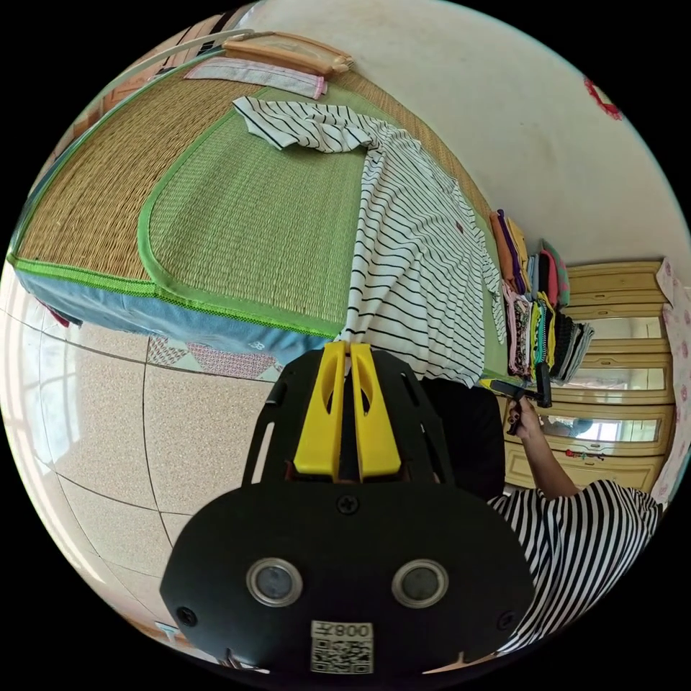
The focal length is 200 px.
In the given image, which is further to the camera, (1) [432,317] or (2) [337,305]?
(1) [432,317]

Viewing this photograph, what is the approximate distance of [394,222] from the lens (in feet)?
1.520

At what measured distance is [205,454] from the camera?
849 millimetres

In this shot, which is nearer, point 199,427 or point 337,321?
point 337,321

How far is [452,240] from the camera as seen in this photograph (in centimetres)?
65.2

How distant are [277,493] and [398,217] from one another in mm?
613

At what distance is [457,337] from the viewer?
0.621m

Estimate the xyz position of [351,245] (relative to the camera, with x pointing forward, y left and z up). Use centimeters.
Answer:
(39.5, -1.1, 22.4)

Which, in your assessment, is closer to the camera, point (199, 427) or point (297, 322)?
point (297, 322)

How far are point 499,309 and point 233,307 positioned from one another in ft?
4.059

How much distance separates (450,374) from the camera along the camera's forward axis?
2.084ft

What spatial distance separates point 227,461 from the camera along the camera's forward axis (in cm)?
90.9

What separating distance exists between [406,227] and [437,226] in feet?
0.699

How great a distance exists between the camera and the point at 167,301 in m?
0.213

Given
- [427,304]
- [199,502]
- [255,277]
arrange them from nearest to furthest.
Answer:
[255,277], [427,304], [199,502]

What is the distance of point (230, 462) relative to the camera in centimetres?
91.9

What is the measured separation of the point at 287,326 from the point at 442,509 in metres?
0.319

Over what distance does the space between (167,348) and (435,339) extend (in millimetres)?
1144

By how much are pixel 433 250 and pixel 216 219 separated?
0.596 meters

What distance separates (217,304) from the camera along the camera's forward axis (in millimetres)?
257

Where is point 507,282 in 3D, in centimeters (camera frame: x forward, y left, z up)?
(104.1, -106.6, 45.7)

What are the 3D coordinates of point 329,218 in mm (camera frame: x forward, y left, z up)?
(361, 35, 272)

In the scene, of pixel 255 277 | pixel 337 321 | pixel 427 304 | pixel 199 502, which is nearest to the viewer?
pixel 255 277
